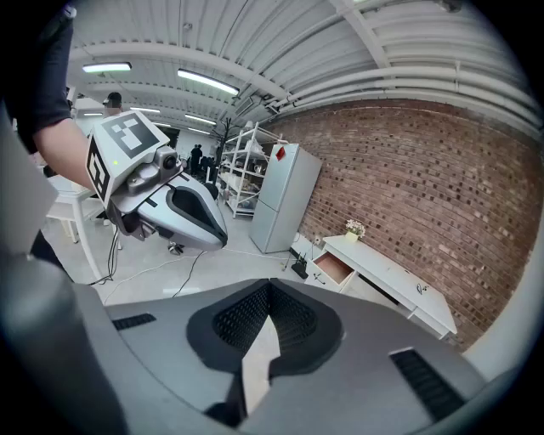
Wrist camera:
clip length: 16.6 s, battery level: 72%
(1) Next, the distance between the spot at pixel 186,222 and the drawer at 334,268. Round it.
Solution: The direct distance between the spot at pixel 186,222 and the drawer at 334,268 works out to 122cm.
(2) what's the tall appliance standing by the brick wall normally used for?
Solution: keeping food and drinks cold
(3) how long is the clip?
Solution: 16.6 s
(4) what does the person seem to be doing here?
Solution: someone seems to be using hand-held grippers in a workshop-like room, but the exact task isn't clear.
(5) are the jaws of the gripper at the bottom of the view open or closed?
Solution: they look open
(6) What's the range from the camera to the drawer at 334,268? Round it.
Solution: From the viewpoint of this photo, the drawer at 334,268 is 104cm away.
